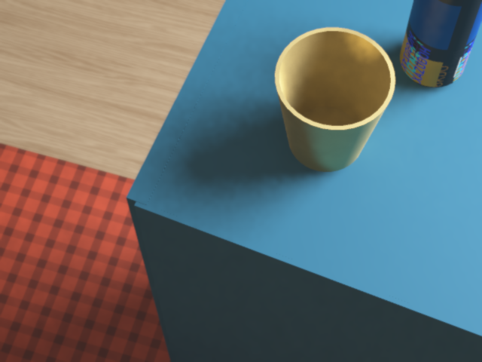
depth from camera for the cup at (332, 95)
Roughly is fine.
roughly 76 cm
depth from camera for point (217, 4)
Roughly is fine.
roughly 289 cm
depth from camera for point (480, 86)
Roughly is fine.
roughly 78 cm
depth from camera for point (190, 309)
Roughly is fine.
roughly 92 cm
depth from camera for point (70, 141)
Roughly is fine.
roughly 269 cm
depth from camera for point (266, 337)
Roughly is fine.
roughly 90 cm
